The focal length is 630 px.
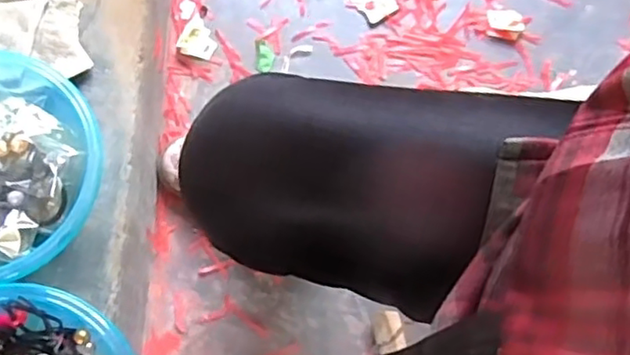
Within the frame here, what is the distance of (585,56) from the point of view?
0.975 metres

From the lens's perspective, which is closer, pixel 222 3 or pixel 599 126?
pixel 599 126

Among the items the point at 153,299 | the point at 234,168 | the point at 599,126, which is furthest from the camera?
the point at 153,299

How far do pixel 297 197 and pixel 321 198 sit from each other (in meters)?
0.014

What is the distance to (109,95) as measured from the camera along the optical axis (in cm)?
65.4

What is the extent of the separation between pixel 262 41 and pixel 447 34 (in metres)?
0.266

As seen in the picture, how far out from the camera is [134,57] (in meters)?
0.671

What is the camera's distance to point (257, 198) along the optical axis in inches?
14.60

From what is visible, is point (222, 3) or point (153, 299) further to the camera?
point (222, 3)

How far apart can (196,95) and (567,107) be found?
0.538 meters

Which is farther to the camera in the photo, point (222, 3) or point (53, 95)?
point (222, 3)

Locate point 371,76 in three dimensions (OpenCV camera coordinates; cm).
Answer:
(7.5, -14.1, 90.8)

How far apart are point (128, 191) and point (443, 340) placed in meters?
0.386

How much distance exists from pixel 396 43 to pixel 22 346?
2.131 feet

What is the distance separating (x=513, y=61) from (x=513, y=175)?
0.621m

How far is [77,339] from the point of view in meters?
0.517

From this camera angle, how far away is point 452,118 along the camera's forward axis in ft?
1.262

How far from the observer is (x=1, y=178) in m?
0.548

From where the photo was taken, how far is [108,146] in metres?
0.631

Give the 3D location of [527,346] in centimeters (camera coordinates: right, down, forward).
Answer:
(7.7, 6.3, 24.4)

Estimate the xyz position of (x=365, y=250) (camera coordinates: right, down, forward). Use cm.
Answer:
(3.0, 4.6, 39.8)

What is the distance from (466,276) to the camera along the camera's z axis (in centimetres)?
36.5

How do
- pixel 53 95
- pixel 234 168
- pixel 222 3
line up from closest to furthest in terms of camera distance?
pixel 234 168 → pixel 53 95 → pixel 222 3
